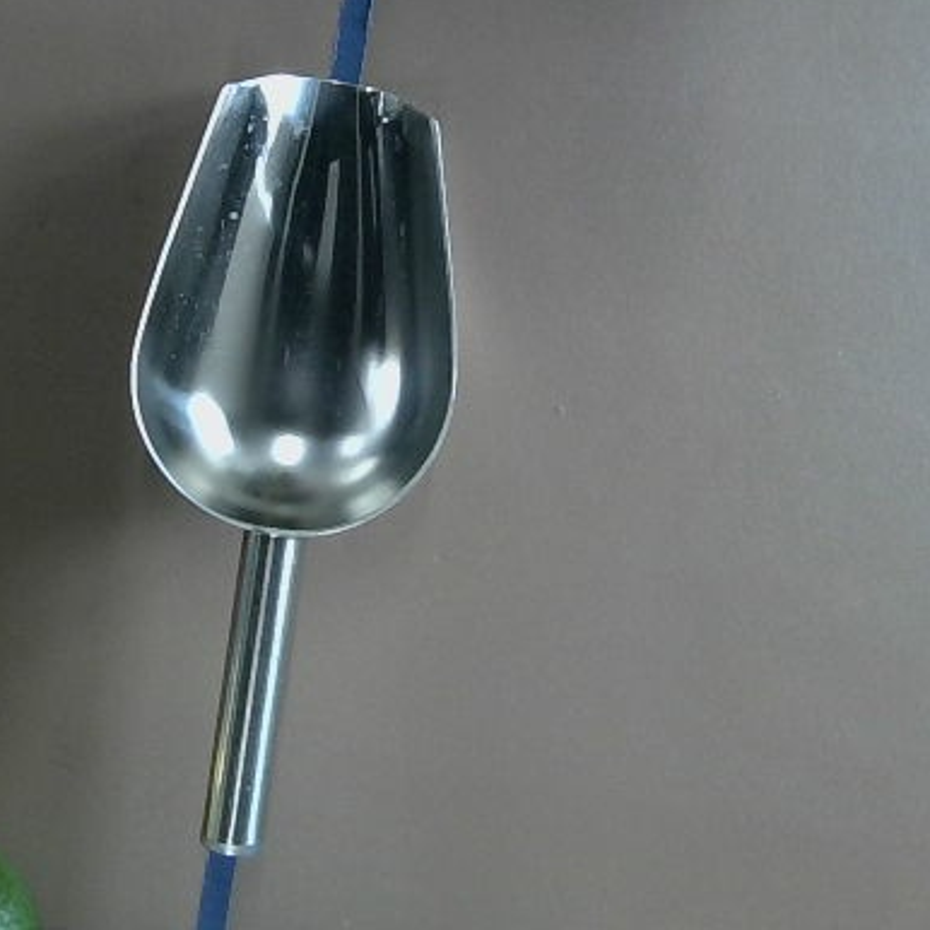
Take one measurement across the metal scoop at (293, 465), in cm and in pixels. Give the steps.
Physical span ~ 8.2 cm
Edge pixels: (157, 465), (427, 465)
Span in the image = 427 - 157 = 270 px
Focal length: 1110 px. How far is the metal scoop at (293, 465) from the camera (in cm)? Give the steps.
Distance = focal length * physical span / span in the image = 1110 * 8.2 / 270 = 33.7 cm
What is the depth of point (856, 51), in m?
0.38
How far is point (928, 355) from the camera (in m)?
0.38
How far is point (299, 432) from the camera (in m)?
0.34
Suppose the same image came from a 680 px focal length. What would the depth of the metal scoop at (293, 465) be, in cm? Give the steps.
Distance = focal length * physical span / span in the image = 680 * 8.2 / 270 = 20.7 cm
